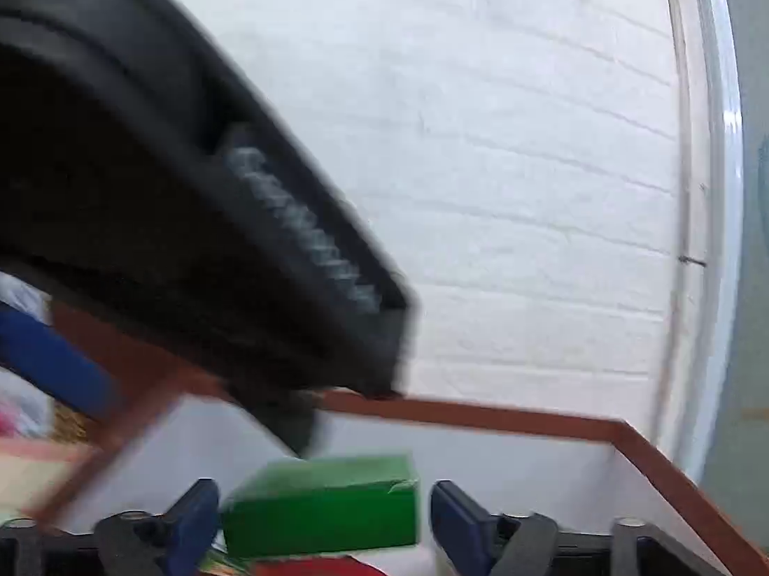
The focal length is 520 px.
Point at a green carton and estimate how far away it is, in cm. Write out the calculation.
Pixel: (323, 505)
Endpoints: (222, 515), (420, 497)
Apparent size = sqrt((420 - 222)**2 + (515 - 497)**2) = 199 px
True size ~ 4.8 cm
Depth = focal length * true size / apparent size = 520 * 4.8 / 199 = 12.5 cm
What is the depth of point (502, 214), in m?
0.490
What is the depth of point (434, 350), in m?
0.510
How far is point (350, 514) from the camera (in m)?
0.119
